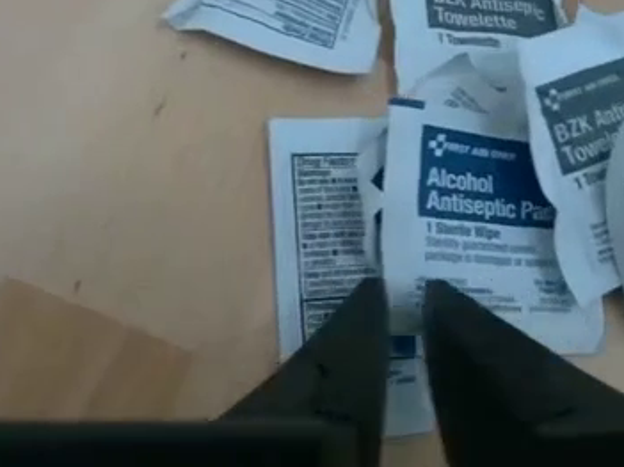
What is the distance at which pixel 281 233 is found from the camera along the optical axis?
0.369 feet

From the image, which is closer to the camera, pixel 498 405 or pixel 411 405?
pixel 498 405

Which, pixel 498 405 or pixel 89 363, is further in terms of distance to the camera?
pixel 89 363

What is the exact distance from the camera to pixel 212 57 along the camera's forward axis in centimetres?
12.0

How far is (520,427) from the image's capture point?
6.1cm

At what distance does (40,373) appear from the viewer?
0.103m

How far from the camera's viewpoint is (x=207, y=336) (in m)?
0.108

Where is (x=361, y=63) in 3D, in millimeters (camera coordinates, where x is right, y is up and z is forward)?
(11, 37, 123)

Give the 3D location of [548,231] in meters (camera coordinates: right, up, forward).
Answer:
(0.049, 0.000, 0.116)

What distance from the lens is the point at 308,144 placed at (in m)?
0.117

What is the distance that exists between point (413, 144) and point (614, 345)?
6.1 centimetres

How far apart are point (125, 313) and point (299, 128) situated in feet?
0.160

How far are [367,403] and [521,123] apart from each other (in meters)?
0.079

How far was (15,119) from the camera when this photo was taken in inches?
4.39

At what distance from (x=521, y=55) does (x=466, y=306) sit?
59 mm

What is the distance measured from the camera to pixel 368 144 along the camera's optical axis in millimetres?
117

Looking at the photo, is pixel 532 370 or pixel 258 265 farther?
pixel 258 265

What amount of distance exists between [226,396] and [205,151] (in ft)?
0.154

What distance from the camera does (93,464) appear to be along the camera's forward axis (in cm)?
3.7

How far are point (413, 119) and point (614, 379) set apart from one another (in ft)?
0.225

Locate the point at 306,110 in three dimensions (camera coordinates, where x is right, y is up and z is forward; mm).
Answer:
(-1, 26, 121)
